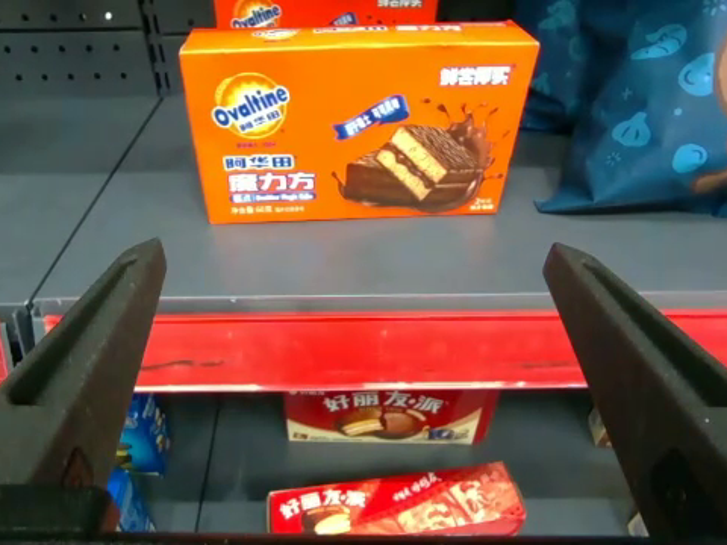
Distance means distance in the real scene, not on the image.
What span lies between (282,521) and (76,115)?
16.57 inches

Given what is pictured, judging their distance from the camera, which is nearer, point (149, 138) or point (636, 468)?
point (636, 468)

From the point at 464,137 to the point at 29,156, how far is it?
0.325 m

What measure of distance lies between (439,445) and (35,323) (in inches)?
21.00

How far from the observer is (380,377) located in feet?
0.861

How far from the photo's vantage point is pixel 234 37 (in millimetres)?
259

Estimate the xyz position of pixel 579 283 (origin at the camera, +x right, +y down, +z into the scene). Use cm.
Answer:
(4.7, 0.2, 11.3)

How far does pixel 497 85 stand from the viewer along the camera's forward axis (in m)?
0.261

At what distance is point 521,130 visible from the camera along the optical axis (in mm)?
419

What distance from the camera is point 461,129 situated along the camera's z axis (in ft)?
0.905

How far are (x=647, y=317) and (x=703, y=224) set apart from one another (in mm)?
263

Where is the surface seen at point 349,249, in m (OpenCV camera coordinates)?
(-0.009, -0.013, 0.284)

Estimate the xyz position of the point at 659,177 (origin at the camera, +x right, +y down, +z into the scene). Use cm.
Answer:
(16.5, -5.3, 29.0)

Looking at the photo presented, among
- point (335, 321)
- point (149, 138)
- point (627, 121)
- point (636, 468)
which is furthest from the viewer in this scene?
point (149, 138)

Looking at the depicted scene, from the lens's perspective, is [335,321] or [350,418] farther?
[350,418]

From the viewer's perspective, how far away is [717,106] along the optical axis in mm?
274

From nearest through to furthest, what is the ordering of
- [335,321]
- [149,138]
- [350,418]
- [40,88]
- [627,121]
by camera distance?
[335,321], [627,121], [149,138], [40,88], [350,418]

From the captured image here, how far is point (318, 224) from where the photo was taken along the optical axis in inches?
11.94

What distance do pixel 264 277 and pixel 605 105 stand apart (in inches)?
8.86

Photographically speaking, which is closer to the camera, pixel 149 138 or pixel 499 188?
pixel 499 188

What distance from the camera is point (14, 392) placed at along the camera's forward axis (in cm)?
7.2

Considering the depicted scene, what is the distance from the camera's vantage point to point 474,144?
283mm
